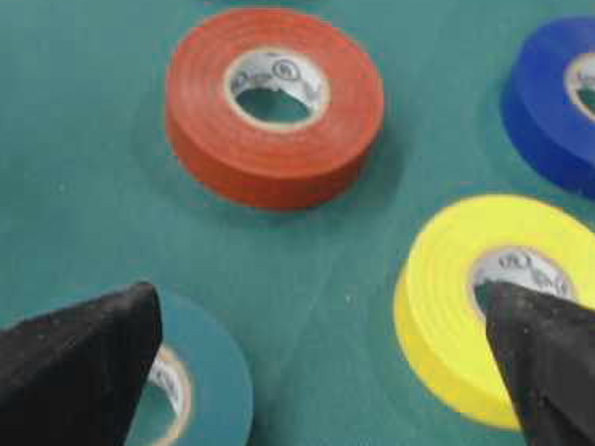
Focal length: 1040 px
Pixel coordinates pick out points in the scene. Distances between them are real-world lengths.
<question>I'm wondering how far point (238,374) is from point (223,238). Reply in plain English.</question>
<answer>Measured point to point, point (223,238) and point (238,374) are 5.9 cm apart.</answer>
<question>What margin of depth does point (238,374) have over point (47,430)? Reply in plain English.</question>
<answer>Relative to the camera, point (238,374) is deeper than point (47,430) by 18.3 cm.</answer>
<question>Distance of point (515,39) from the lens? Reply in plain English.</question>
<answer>Relative to the camera, point (515,39) sits at a depth of 41.4 cm.</answer>
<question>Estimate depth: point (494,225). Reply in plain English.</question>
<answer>The z-distance from the camera to point (494,225) is 33.7 cm.</answer>
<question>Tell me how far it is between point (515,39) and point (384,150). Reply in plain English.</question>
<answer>As the crow flies, point (515,39) to point (384,150) is 8.4 cm.</answer>
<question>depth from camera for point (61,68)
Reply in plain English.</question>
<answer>From where the picture was taken, point (61,68) is about 36.9 cm away.</answer>
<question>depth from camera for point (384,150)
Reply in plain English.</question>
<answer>Point (384,150) has a depth from the camera of 37.2 cm.</answer>
